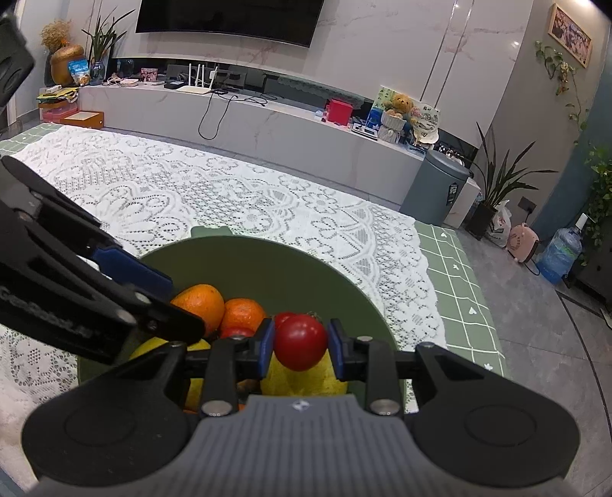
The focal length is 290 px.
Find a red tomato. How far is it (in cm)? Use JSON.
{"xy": [300, 342], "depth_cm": 13.6}
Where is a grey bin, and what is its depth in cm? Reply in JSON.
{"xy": [440, 178], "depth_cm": 122.1}
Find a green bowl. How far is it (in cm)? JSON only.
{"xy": [271, 273], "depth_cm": 23.4}
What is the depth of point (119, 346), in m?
0.080
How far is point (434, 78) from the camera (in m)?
1.326
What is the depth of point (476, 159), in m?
1.560
